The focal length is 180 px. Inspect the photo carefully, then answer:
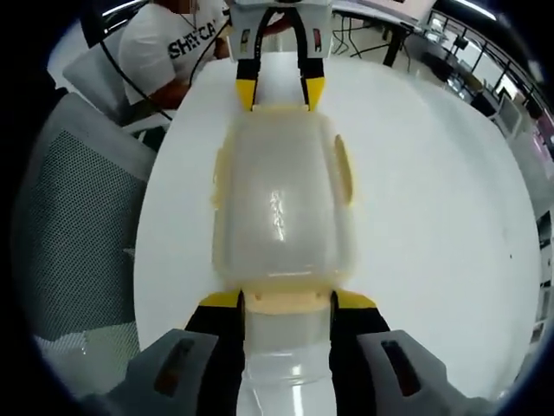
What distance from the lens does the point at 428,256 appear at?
0.143 metres

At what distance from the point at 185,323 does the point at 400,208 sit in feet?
0.768

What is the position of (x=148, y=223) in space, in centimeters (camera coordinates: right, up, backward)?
(-14.4, -1.3, -15.7)

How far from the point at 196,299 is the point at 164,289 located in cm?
3.5

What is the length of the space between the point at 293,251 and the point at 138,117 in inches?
21.15

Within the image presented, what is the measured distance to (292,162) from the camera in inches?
6.31

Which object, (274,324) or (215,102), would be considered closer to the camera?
(274,324)

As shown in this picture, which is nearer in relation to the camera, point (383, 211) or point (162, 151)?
point (383, 211)

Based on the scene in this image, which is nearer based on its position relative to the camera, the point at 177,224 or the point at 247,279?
the point at 247,279

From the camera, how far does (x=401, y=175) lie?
177 millimetres

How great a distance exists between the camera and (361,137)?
196 millimetres

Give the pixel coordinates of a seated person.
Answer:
(177, 52)

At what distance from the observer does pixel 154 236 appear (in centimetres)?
15.2

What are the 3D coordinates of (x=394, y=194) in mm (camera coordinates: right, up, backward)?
(116, 17, -168)

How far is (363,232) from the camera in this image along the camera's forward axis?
0.153 meters

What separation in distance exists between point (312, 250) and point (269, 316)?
6.4 centimetres

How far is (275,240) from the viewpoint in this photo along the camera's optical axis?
0.453 feet

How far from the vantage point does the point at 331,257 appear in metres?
0.135
